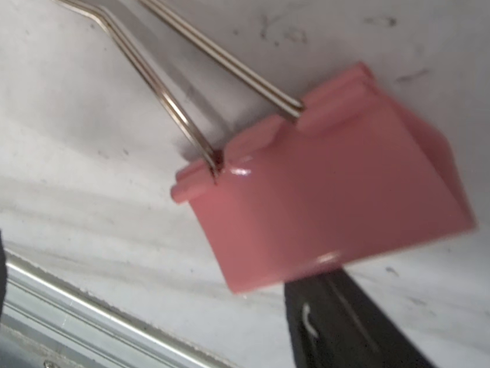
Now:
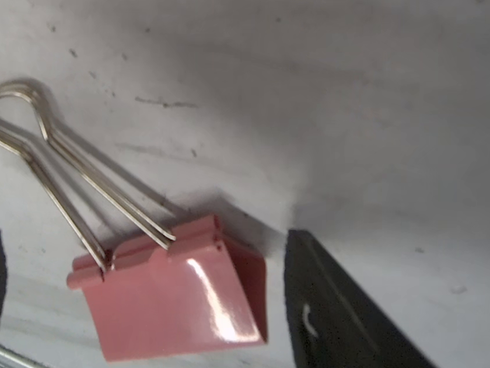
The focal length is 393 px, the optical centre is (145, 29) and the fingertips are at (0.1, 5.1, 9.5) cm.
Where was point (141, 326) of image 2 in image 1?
[274, 236]
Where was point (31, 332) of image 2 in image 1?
[132, 280]
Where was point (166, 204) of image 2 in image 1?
[269, 33]
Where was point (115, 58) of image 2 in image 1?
out of view
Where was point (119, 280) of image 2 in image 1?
[236, 179]
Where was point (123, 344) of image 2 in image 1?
[250, 267]
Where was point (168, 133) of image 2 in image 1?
out of view
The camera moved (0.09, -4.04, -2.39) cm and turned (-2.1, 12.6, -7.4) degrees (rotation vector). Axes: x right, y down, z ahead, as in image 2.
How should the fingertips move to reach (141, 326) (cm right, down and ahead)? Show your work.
Same point in image 1: (274, 236)
Lens distortion: small, but non-square pixels can throw off triangulation
Depth by eye ≈ 11.5 cm
Right of the camera ≈ -0.1 cm
Down from the camera ≈ 8.1 cm
From the fingertips = (right, down, depth) - fingertips = (-0.1, 8.1, 11.5) - (0.1, 5.1, 9.5) = (-0.2, 3.0, 2.0) cm
Is that point where the fingertips would close? no
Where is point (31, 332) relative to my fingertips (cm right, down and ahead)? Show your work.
Same point in image 1: (132, 280)
Lens distortion: small, but non-square pixels can throw off triangulation
Depth by eye ≈ 15.6 cm
Right of the camera ≈ -4.5 cm
Down from the camera ≈ 11.2 cm
From the fingertips = (right, down, depth) - fingertips = (-4.5, 11.2, 15.6) - (0.1, 5.1, 9.5) = (-4.6, 6.1, 6.1) cm
Is that point where the fingertips would close? no
